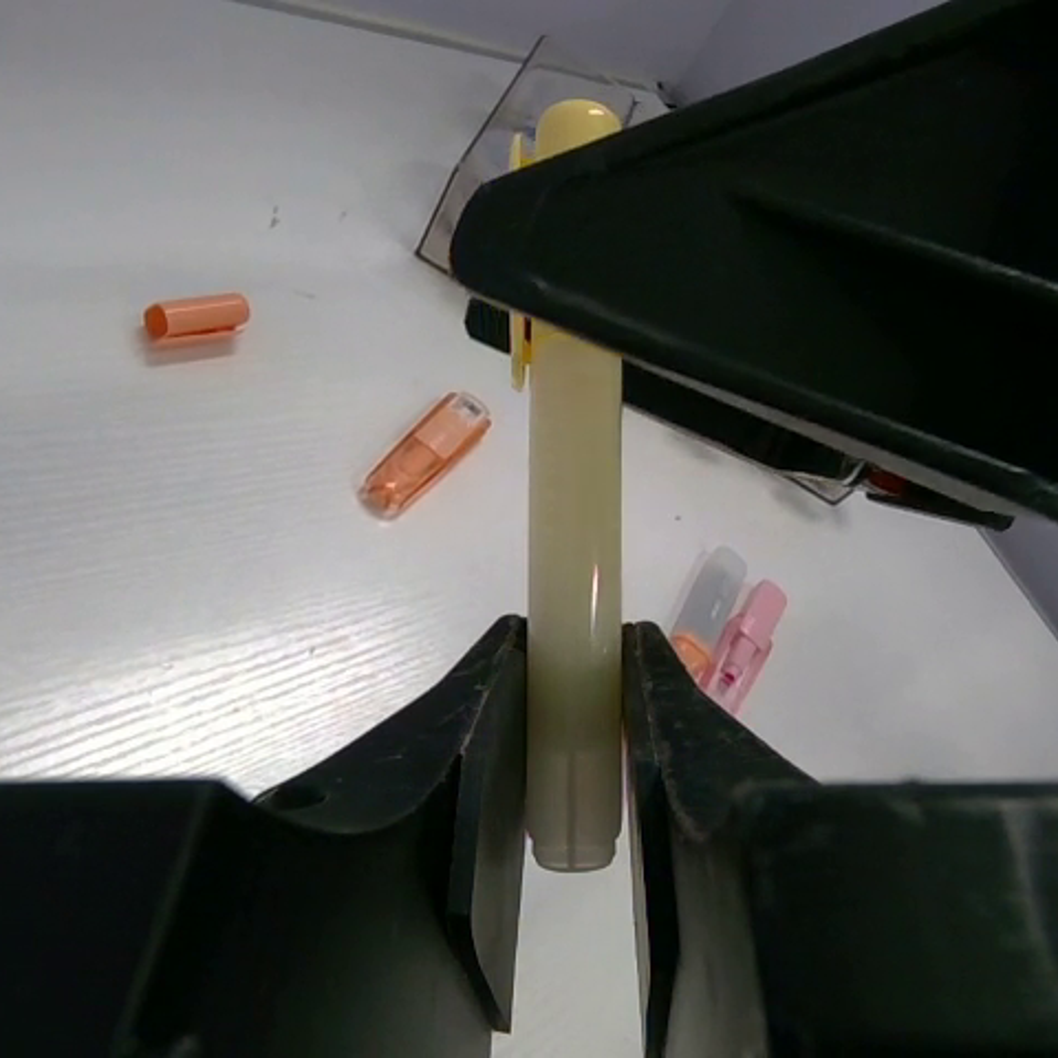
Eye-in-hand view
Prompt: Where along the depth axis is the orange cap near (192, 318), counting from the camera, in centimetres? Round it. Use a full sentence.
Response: Seen from the camera, the orange cap near (192, 318) lies at a depth of 36 centimetres.

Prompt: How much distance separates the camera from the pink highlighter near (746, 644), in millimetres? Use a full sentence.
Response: Looking through the camera, the pink highlighter near (746, 644) is about 446 millimetres away.

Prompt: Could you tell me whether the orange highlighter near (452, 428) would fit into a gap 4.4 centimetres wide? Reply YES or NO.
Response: YES

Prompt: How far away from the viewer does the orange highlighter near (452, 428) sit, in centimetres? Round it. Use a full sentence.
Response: In camera coordinates, the orange highlighter near (452, 428) has a depth of 41 centimetres.

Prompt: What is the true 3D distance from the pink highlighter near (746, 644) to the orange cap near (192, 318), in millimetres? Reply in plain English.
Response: Straight-line distance, the pink highlighter near (746, 644) to the orange cap near (192, 318): 299 millimetres.

